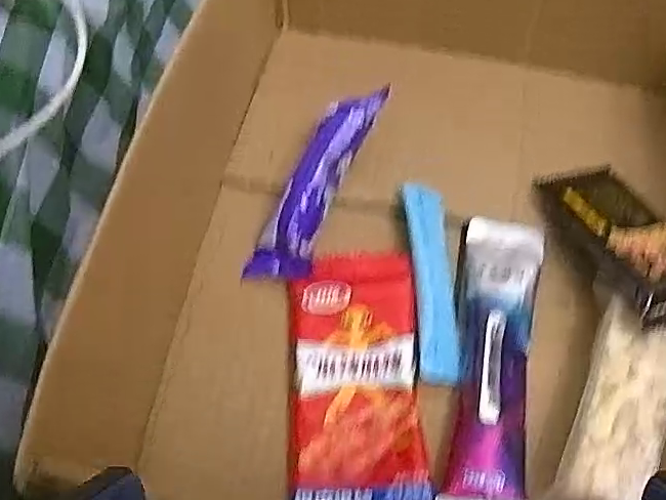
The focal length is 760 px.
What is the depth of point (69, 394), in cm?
25.2
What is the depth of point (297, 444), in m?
0.33
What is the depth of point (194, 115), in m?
0.35
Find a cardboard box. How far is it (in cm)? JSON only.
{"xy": [525, 52], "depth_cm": 45.9}
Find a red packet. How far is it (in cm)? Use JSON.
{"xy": [360, 468], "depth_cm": 32.1}
